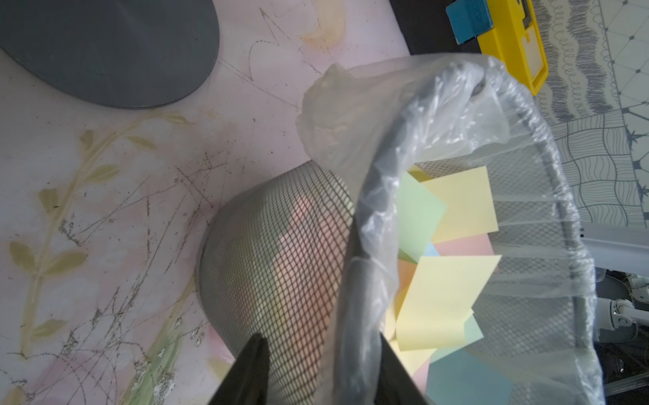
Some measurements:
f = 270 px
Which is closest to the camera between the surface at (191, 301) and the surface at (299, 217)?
The surface at (299, 217).
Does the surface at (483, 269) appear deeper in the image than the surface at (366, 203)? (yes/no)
Yes.
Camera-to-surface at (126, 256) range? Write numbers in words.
Two hundred fifty-three millimetres.
